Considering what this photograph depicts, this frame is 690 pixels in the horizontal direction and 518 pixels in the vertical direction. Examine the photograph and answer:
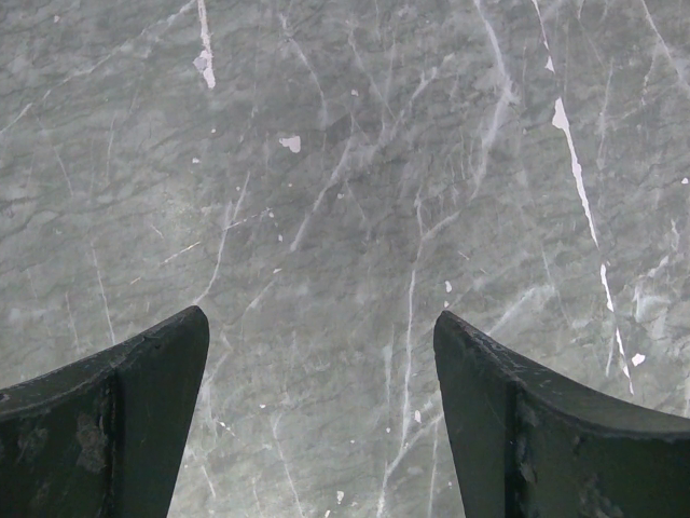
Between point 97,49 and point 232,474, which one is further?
point 97,49

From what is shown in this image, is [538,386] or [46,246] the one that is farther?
[46,246]

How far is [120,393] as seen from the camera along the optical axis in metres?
0.088

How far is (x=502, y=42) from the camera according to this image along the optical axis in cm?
31.4

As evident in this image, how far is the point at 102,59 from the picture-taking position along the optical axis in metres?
0.305

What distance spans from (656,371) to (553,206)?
0.122m

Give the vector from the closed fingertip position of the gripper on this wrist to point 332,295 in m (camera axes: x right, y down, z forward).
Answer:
(0.000, 0.004, 0.144)

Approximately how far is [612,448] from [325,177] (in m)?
0.262

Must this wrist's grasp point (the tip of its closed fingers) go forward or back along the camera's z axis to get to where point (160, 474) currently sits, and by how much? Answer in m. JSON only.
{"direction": "back", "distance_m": 0.040}

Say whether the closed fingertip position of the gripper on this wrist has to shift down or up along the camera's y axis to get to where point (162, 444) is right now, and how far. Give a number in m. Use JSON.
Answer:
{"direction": "down", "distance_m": 0.026}

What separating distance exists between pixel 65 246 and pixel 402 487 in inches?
10.21

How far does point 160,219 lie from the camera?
0.295 meters

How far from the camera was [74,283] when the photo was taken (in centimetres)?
29.0

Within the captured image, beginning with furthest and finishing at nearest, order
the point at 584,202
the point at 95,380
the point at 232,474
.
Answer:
the point at 584,202 → the point at 232,474 → the point at 95,380

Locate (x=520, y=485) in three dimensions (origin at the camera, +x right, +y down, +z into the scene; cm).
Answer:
(3.0, 3.9, 7.9)

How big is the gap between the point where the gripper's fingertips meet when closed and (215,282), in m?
0.161

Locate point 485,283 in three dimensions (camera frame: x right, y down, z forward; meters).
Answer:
(0.089, 0.015, 0.297)

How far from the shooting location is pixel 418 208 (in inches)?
11.83

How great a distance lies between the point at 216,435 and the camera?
283mm

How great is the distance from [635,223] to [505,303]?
0.334 feet

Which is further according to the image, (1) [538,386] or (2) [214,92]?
(2) [214,92]

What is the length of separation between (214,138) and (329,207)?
3.46 inches

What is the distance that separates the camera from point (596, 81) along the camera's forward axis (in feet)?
1.026

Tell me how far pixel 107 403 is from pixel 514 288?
0.262m

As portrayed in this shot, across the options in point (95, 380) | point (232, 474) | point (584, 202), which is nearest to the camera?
point (95, 380)

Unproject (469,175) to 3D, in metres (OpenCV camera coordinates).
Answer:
(0.081, -0.054, 0.304)

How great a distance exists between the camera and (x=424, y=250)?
0.298 meters
